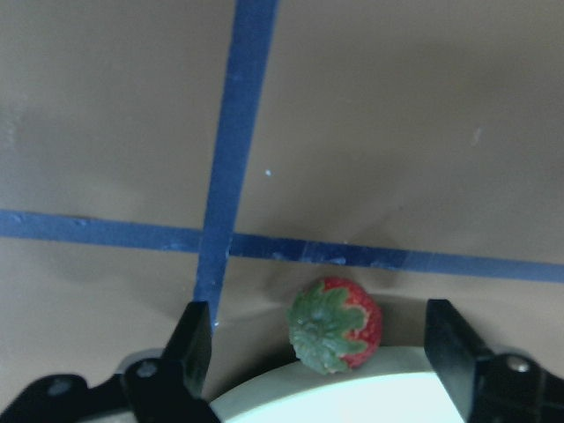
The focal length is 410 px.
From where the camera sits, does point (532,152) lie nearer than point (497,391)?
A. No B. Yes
A
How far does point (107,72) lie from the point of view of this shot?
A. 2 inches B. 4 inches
B
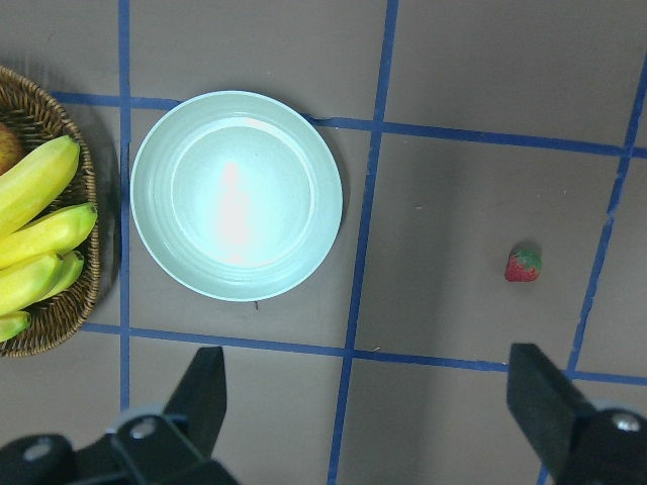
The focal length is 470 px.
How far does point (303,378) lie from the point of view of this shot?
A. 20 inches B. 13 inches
A
